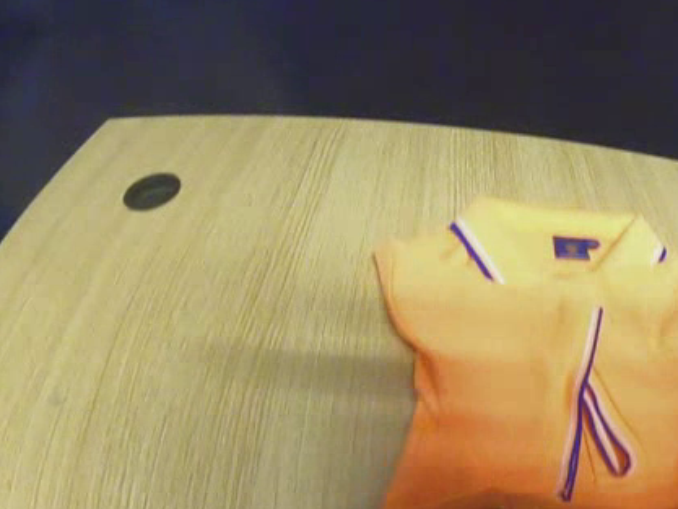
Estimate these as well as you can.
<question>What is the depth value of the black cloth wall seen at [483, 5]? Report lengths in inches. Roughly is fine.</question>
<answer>Estimated at 16 in.</answer>
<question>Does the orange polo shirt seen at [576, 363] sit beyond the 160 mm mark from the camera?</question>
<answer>Yes.</answer>
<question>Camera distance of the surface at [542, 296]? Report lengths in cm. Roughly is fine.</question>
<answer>The surface at [542, 296] sits about 35 cm away.</answer>
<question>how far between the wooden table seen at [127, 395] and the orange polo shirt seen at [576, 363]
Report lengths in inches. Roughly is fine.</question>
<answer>They're about 12 in apart.</answer>
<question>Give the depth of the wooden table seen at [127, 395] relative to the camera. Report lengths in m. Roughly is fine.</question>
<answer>Approximately 0.32 m.</answer>
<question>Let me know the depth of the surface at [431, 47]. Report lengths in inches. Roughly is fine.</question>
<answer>The surface at [431, 47] sits about 18 in away.</answer>
